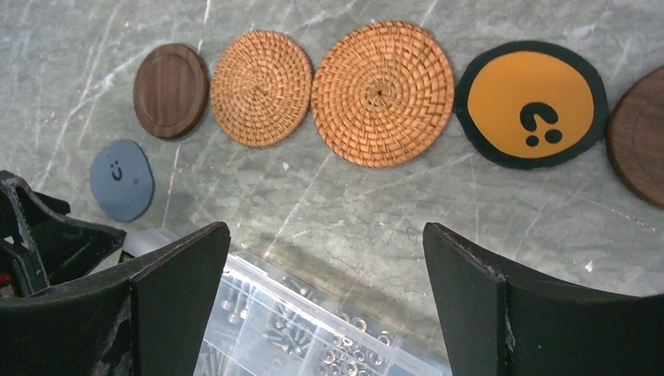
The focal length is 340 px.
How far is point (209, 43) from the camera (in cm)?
31.0
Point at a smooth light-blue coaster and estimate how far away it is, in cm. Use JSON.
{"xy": [120, 172], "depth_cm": 34.8}
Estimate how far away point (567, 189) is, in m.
0.214
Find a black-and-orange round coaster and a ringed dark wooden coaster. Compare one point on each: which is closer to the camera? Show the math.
Black-and-orange round coaster: pixel (531, 106), depth ≈ 21.9 cm
Ringed dark wooden coaster: pixel (171, 84), depth ≈ 31.8 cm
Depths: 21.9 < 31.8
Answer: black-and-orange round coaster
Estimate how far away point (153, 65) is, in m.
0.326
